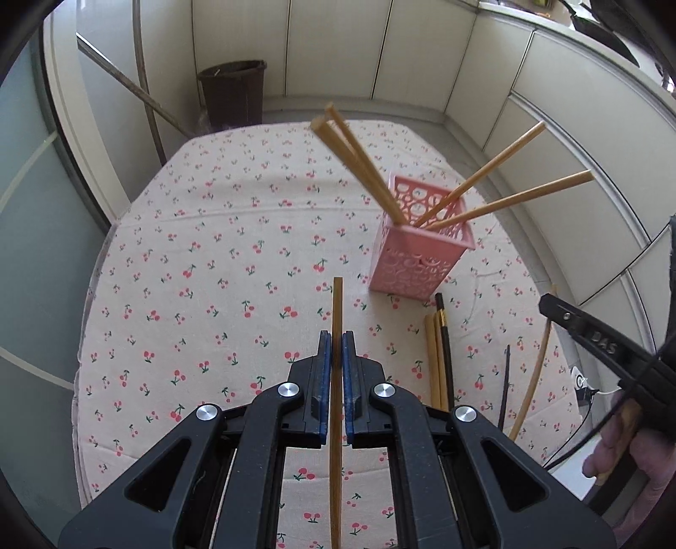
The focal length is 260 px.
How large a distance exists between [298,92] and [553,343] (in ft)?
4.106

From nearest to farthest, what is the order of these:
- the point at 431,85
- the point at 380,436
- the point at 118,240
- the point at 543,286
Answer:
the point at 380,436 < the point at 118,240 < the point at 543,286 < the point at 431,85

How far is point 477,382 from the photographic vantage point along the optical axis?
23.2 centimetres

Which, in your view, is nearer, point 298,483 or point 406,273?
point 298,483

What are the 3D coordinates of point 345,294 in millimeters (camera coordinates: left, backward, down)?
(-8, -272, 20)

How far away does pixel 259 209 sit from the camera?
32.4cm

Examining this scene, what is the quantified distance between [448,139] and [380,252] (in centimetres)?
119.4

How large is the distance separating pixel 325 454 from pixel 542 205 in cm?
92.2

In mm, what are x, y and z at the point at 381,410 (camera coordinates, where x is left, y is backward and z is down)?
(-13, -70, 40)

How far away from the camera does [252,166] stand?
0.363m

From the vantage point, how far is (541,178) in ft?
2.050

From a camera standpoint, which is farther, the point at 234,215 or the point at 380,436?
the point at 234,215

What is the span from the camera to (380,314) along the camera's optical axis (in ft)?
0.868

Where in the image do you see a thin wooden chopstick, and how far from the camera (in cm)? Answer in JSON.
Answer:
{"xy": [337, 313], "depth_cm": 13.0}

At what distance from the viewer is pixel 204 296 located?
251 millimetres

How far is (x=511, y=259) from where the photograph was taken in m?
0.333

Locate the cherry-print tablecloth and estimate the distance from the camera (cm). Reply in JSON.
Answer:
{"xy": [211, 262], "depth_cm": 27.4}

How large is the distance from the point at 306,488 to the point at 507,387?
0.760 feet

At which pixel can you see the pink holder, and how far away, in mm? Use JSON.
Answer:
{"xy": [418, 249], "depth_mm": 210}

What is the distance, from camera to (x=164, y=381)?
19.6cm
